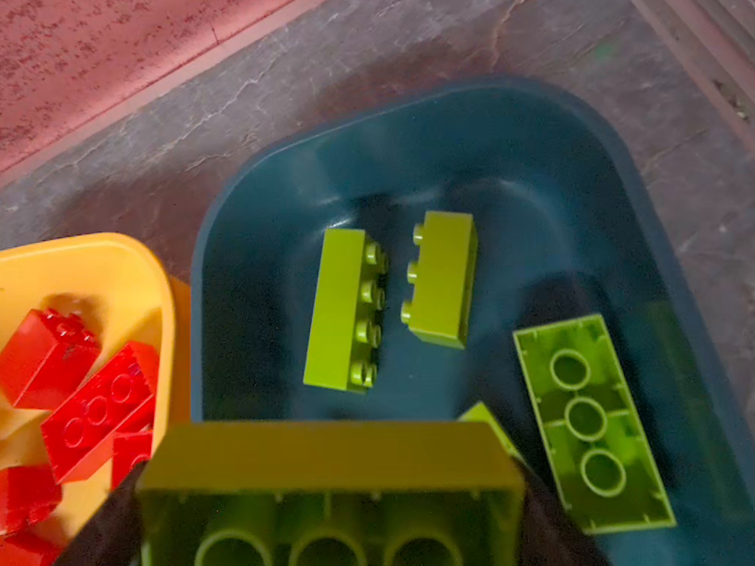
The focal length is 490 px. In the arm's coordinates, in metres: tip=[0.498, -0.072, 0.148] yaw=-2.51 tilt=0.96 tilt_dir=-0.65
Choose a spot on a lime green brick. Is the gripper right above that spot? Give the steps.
Lime green brick: at (344, 336)
Going straight down, the gripper lands at: (313, 492)
Offset right in the image ≈ -0.025 m (measured in the arm's xy plane; from this camera angle, the point appears right of the landing spot)
Offset up in the image ≈ 0.048 m
Image right, in the arm's axes = (cos(yaw), sin(yaw)) = (cos(-2.51), sin(-2.51)) = (-0.807, -0.590)
Image up, in the arm's axes = (-sin(yaw), cos(yaw)) = (0.590, -0.807)
Move = offset right × image right + offset up × image up = -0.025 × (-0.807, -0.590) + 0.048 × (0.590, -0.807) = (0.048, -0.024) m
Goal = tip + move = (0.498, -0.072) + (0.048, -0.024) = (0.546, -0.096) m
Distance to move = √(0.048² + (-0.024)²) = 0.054 m
Lined up (within 0.02 m)? 0.054 ≥ 0.02, so no
